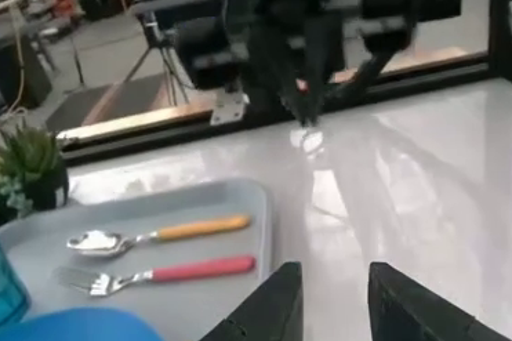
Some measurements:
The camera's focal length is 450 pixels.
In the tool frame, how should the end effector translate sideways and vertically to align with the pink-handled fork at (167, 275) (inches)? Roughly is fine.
5 left; 6 down

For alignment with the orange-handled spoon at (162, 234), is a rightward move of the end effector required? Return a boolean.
False

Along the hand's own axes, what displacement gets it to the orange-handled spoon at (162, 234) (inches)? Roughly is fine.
6 left; 5 down; 13 forward

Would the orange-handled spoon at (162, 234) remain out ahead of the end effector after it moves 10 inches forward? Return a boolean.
True

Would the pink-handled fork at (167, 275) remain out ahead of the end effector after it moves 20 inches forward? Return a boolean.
False

